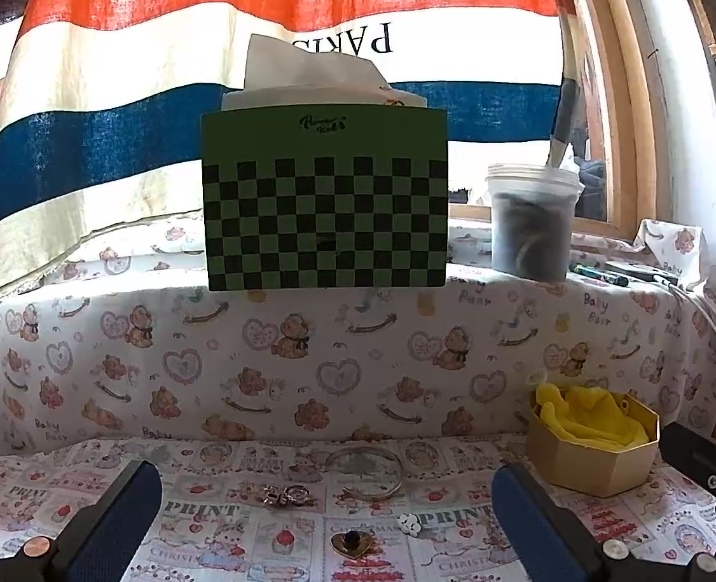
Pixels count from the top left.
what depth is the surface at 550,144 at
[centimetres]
Approximately 32.1 centimeters.

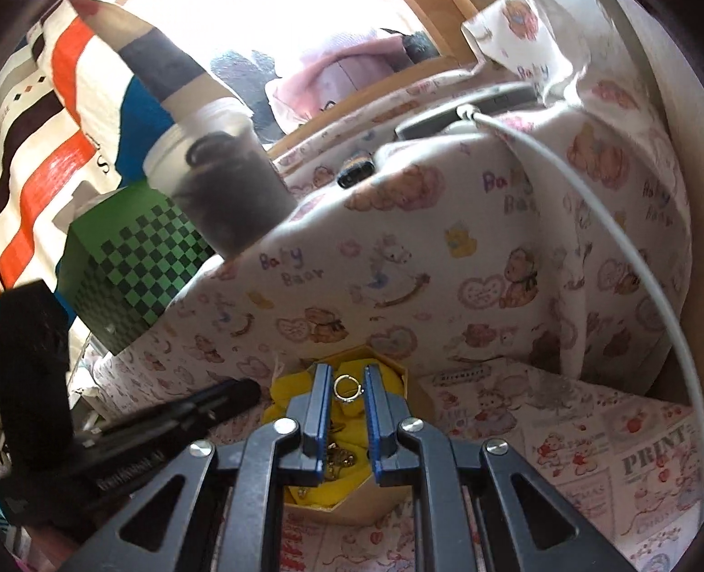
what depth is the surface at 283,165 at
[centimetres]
Approximately 24.1 centimeters.

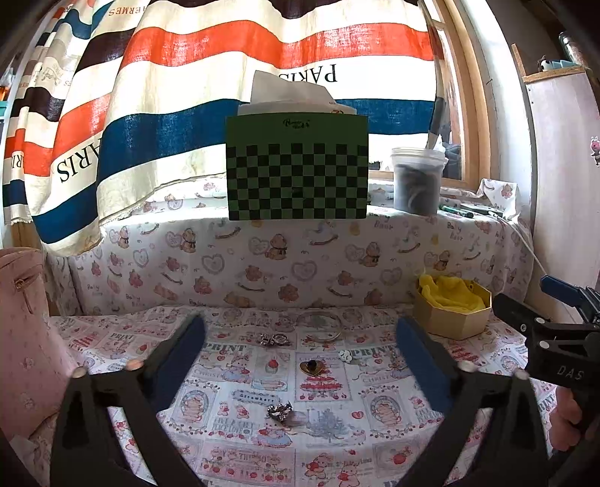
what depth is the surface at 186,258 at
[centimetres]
Approximately 31.5 centimeters.

